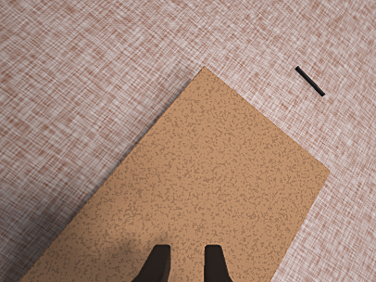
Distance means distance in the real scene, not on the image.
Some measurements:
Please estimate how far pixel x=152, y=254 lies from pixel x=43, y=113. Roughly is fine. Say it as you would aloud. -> one hundred fifty-two millimetres
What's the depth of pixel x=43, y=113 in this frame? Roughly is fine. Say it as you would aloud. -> two hundred four millimetres
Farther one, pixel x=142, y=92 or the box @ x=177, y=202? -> pixel x=142, y=92
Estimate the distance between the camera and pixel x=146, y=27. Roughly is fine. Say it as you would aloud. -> two hundred twenty-eight millimetres
